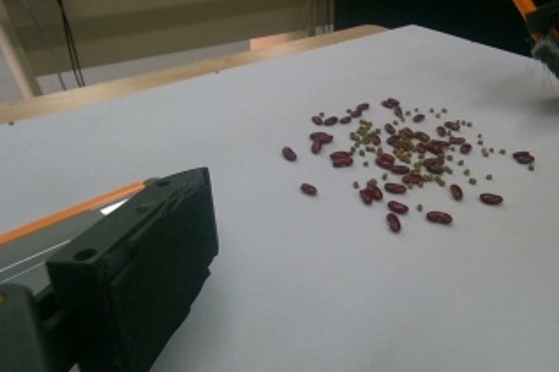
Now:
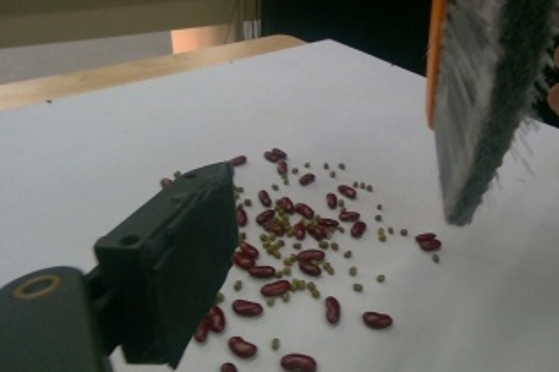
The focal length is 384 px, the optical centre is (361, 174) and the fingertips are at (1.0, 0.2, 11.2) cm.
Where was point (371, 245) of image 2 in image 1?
[477, 159]
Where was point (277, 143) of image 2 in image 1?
[391, 95]
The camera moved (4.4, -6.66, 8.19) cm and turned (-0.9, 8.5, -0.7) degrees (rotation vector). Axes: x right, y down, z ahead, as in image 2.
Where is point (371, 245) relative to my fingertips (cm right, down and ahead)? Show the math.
In image 1: (477, 159)
Lens distortion: small
With the camera's turn undone = (477, 159) rotated by (0.9, -8.5, 0.7) degrees = (417, 155)
Disparity in y = 155 - 245 = -90 px
Pixels from centre = 155 - 174 = -19 px
Depth = (focal length * move down - pixels from centre * move ahead) / disparity = (384 * (-6.66) - (-19) * 8.19) / (-90) = (-2557.44 - (-155.61)) / (-90) = -2401.83 / (-90) = 26.7 cm
Right of the camera = (x - centre x) * depth / focal length = (371 - 361) * 26.7 / 384 = 0.7 cm
Down from the camera = (y - centre y) * depth / focal length = (245 - 174) * 26.7 / 384 = 4.9 cm
Offset = (right, down, depth) - fingertips = (0.7, 4.9, 26.7) - (1.0, 0.2, 11.2) = (-0.3, 4.7, 15.5) cm
Between the fingers? no
